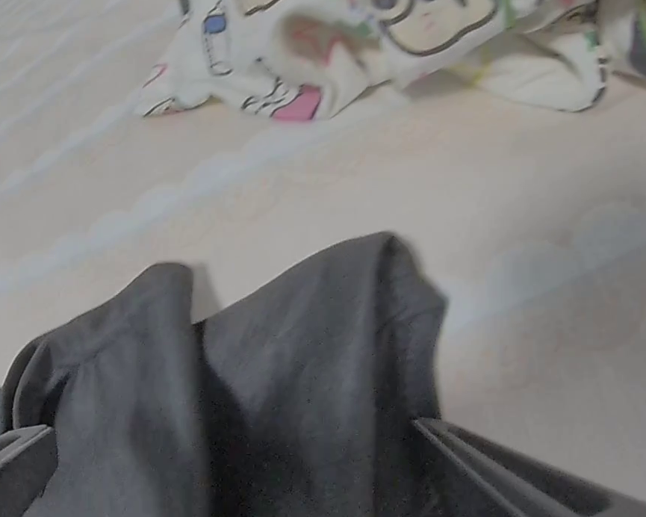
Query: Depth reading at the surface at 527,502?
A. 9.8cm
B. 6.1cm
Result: B
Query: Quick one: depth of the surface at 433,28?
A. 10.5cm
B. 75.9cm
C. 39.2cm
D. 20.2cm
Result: A
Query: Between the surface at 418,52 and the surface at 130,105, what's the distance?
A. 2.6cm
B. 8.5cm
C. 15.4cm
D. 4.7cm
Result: C
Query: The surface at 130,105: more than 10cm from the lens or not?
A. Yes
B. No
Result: A
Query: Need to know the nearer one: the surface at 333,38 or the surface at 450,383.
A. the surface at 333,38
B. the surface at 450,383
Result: B
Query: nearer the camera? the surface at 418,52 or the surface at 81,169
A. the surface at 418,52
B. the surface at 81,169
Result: A
